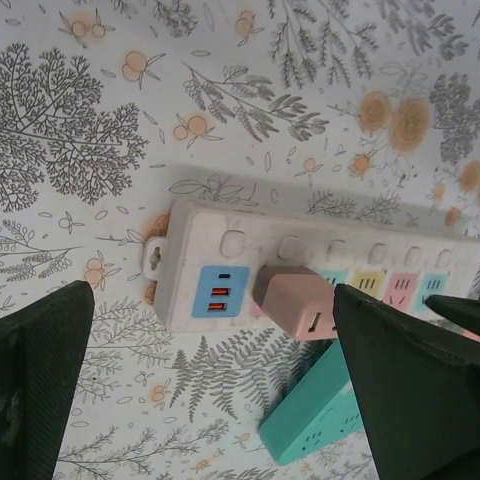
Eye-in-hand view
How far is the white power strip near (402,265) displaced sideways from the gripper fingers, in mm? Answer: Should be 151 millimeters to the right.
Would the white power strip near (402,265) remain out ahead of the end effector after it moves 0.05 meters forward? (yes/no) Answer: Yes
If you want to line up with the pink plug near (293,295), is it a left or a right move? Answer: My answer: right.
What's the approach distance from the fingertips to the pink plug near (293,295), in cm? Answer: Around 3.4 centimeters forward.
